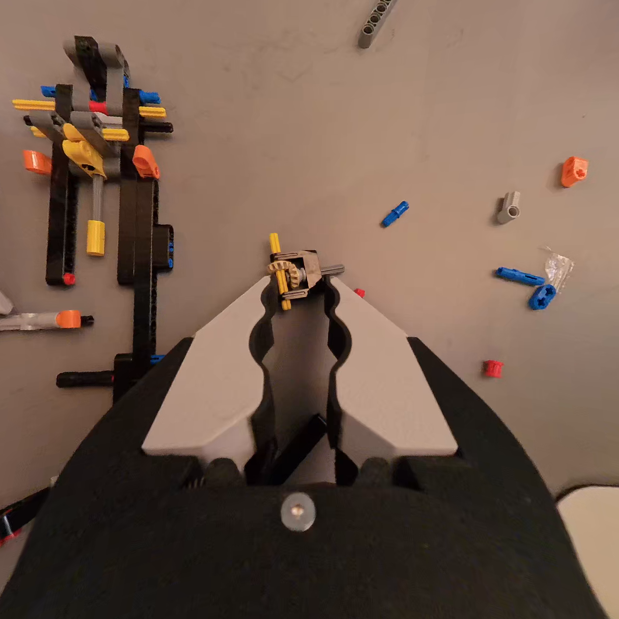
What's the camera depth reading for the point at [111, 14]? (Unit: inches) Roughly 6.4 inches.
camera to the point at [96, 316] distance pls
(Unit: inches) The depth is 5.8 inches.
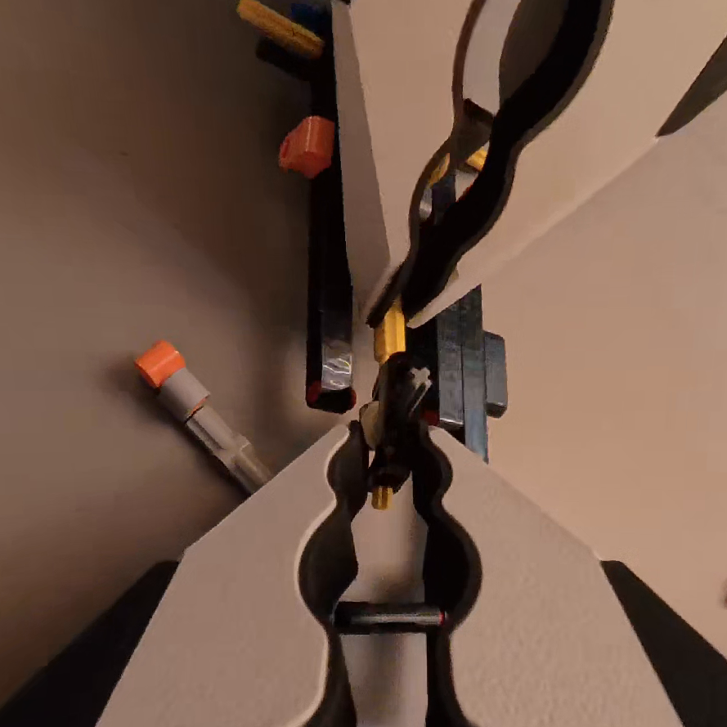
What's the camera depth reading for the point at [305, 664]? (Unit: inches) Roughly 2.8 inches.
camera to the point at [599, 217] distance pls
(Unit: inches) The depth is 8.5 inches.
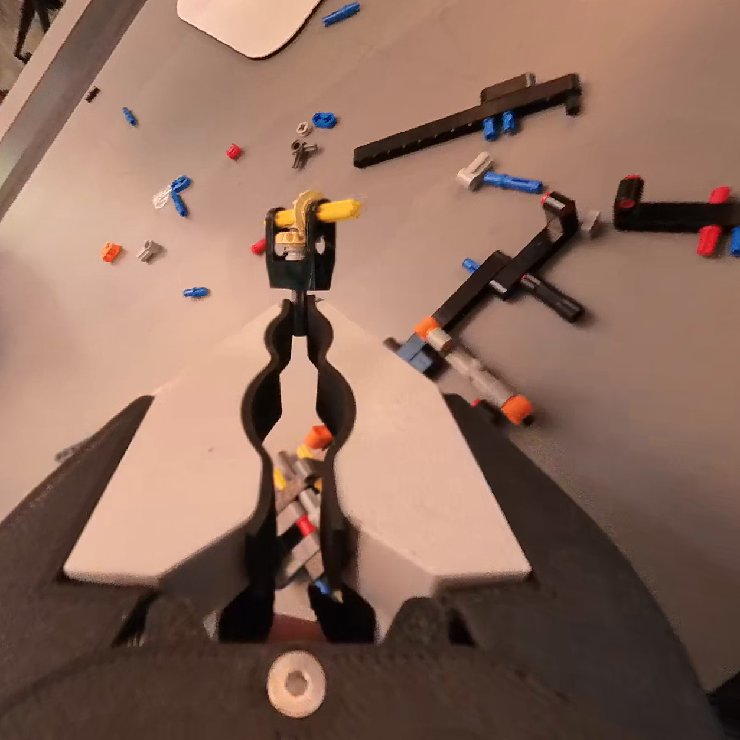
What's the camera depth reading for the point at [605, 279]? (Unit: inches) Roughly 7.5 inches.
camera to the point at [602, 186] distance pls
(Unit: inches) The depth is 7.8 inches.
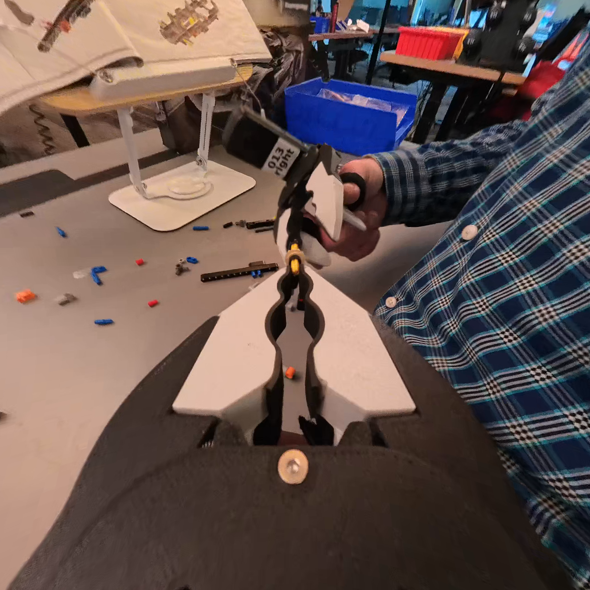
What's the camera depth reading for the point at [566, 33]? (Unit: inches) Roughly 79.1 inches.
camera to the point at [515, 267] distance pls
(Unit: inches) The depth is 5.1 inches.
